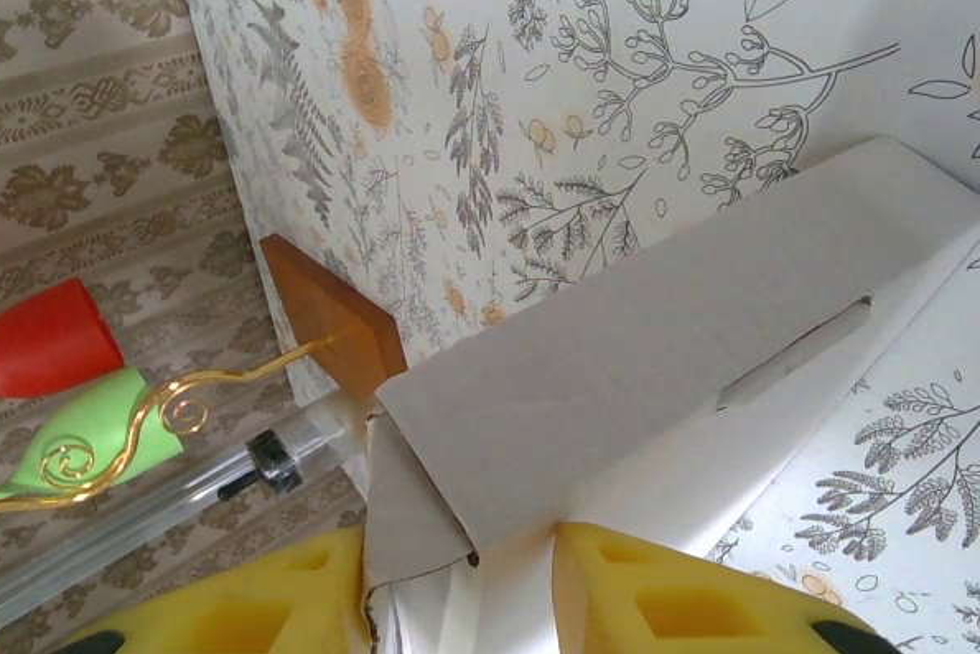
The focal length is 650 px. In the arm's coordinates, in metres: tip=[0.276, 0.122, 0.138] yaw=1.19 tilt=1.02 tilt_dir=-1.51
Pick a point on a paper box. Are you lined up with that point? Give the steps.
Paper box: at (638, 404)
Where the gripper would land if lowered straight down: (465, 557)
Offset right in the picture ≈ 0.000 m
Offset up in the picture ≈ 0.013 m
Picture right, in the arm's axes = (cos(yaw), sin(yaw)) = (cos(1.19), sin(1.19)) = (0.372, 0.928)
Picture up, in the arm's axes = (-sin(yaw), cos(yaw)) = (-0.928, 0.372)
Move = offset right · picture right + offset up · picture up = 0.000 · (0.372, 0.928) + 0.013 · (-0.928, 0.372) = (-0.012, 0.005) m
Goal = tip + move = (0.276, 0.122) + (-0.012, 0.005) = (0.264, 0.127) m
Length of the move = √((-0.012)² + 0.005²) = 0.013 m
Lined up (within 0.02 m)? 0.013 < 0.02, so yes
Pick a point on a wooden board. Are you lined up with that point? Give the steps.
Wooden board: at (363, 358)
Where the gripper would land if lowered straight down: (465, 557)
Offset right in the picture ≈ -0.266 m
Offset up in the picture ≈ -0.283 m (measured parallel to the ground, though from here the point appears above the landing spot)
Picture right, in the arm's axes = (cos(yaw), sin(yaw)) = (cos(1.19), sin(1.19)) = (0.372, 0.928)
Picture up, in the arm's axes = (-sin(yaw), cos(yaw)) = (-0.928, 0.372)
Move = offset right · picture right + offset up · picture up = -0.266 · (0.372, 0.928) + (-0.283) · (-0.928, 0.372) = (0.164, -0.352) m
Goal = tip + move = (0.276, 0.122) + (0.164, -0.352) = (0.440, -0.230) m
Length of the move = √(0.164² + (-0.352)²) = 0.388 m
Lined up (within 0.02 m)? 0.388 ≥ 0.02, so no
